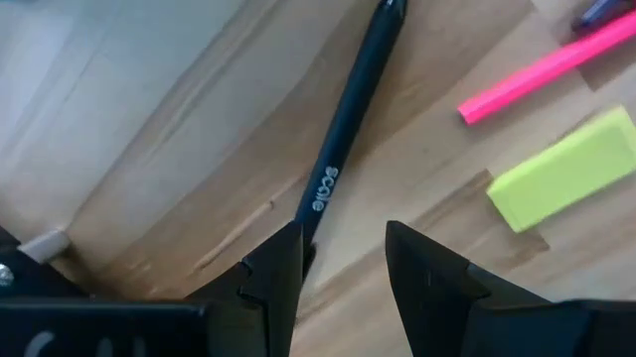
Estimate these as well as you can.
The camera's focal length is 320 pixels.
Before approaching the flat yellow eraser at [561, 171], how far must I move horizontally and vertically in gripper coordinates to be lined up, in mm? Right 75mm; up 20mm.
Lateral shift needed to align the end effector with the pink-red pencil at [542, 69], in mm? Right 61mm.
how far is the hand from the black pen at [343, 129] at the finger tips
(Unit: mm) Approx. 38mm.
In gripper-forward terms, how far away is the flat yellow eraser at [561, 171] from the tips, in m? Approx. 0.01m.
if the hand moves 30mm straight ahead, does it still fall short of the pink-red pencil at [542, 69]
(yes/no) No.
